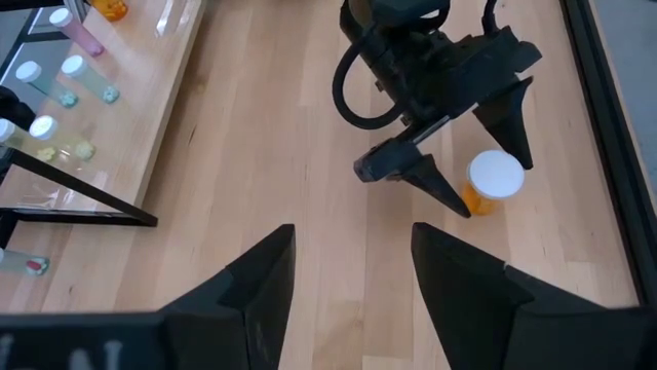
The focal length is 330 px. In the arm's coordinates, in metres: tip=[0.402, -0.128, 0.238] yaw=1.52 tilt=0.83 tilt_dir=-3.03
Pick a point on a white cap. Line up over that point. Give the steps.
White cap: pixel (496, 171)
Spot straight below the gripper: (381, 312)
Offset right in the image ≈ 0.111 m
Offset up in the image ≈ 0.109 m
Image right, in the arm's axes = (cos(yaw), sin(yaw)) = (cos(1.52), sin(1.52)) = (0.051, 0.999)
Image up, in the arm's axes = (-sin(yaw), cos(yaw)) = (-0.999, 0.051)
Move = offset right × image right + offset up × image up = 0.111 × (0.051, 0.999) + 0.109 × (-0.999, 0.051) = (-0.103, 0.116) m
Target = tip + move = (0.402, -0.128) + (-0.103, 0.116) = (0.299, -0.012) m
Distance to move = √((-0.103)² + 0.116²) = 0.155 m
Lined up already (within 0.02 m)? 0.155 ≥ 0.02, so no
